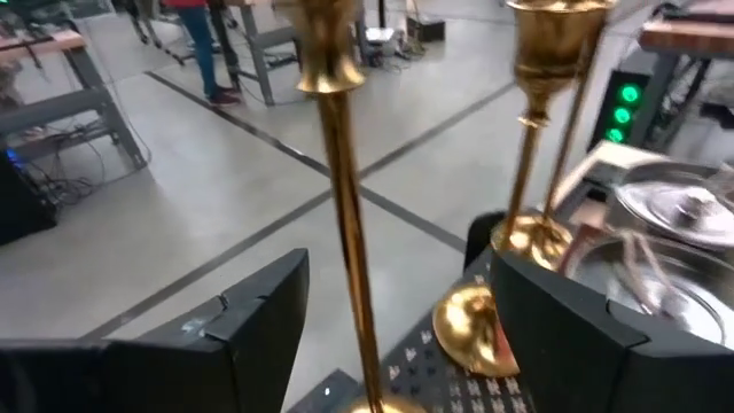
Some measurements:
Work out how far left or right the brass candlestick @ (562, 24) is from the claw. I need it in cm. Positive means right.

5.4

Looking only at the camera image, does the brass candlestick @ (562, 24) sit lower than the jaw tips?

no

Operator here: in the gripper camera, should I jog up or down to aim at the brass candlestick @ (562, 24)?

up

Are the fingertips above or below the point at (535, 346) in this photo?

above

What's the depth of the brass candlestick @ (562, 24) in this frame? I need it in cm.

12.3

